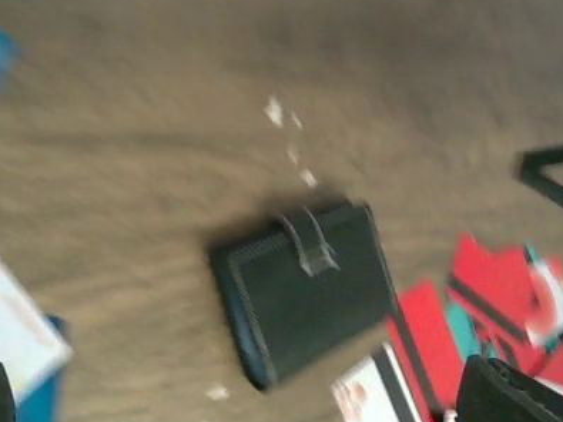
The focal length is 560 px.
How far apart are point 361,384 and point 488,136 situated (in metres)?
0.246

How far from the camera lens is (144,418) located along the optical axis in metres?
0.254

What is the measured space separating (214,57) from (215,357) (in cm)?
16.5

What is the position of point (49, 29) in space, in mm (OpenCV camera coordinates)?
(-112, -87, 256)

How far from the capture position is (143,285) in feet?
0.867

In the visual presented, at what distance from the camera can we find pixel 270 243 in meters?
0.289

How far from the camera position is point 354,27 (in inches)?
15.59

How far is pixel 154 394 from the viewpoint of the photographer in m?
0.259

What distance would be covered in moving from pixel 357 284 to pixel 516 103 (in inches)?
11.42

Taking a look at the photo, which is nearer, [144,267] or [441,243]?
[144,267]

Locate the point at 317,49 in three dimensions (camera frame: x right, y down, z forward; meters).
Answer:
(0.023, -0.107, 0.368)

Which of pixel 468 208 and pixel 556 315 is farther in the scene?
pixel 556 315

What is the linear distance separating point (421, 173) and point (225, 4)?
18.4 centimetres

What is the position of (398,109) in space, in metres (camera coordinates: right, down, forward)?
(0.083, -0.074, 0.408)

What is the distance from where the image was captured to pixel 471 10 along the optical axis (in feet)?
1.627

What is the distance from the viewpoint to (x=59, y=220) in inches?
9.62

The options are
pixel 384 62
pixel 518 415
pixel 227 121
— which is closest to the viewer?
pixel 518 415

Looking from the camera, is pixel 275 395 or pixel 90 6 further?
pixel 275 395

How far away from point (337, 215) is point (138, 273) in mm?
117

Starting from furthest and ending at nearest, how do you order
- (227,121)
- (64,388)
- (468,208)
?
1. (468,208)
2. (227,121)
3. (64,388)

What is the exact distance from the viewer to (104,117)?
267 mm

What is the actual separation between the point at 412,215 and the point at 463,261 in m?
0.059

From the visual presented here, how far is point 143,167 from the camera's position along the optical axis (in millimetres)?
275
